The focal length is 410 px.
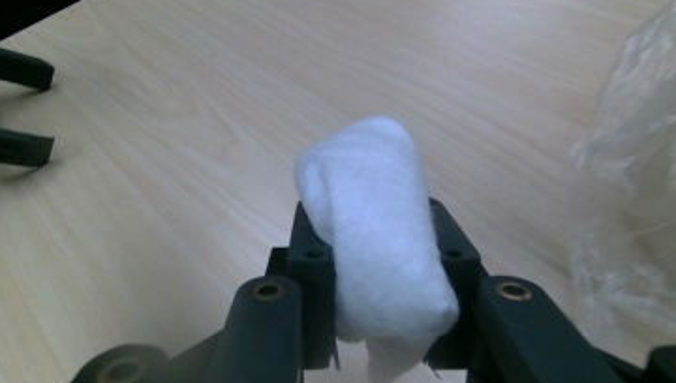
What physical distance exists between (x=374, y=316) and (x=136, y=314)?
175mm

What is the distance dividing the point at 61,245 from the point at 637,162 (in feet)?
0.960

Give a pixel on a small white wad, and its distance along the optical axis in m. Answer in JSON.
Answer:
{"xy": [374, 248], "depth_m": 0.081}

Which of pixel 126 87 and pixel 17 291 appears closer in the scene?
pixel 17 291

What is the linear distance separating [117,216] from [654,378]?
25.9 centimetres

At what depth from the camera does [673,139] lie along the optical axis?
5.82 inches

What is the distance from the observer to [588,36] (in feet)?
0.974

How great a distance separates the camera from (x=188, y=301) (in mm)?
208

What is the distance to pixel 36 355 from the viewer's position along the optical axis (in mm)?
199

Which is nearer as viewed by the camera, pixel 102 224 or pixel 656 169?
pixel 656 169

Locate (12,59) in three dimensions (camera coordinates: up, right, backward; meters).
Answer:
(0.100, -0.245, -0.302)

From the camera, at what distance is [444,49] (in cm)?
30.3

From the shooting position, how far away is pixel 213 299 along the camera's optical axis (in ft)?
0.679

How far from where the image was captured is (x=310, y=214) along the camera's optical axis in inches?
3.60

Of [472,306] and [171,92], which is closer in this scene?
[472,306]

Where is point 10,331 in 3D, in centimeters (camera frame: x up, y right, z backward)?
(-7.4, -17.2, -20.8)

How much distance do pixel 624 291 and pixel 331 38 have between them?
0.256 m

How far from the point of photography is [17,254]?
23.5 centimetres

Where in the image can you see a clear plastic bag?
(661, 173)
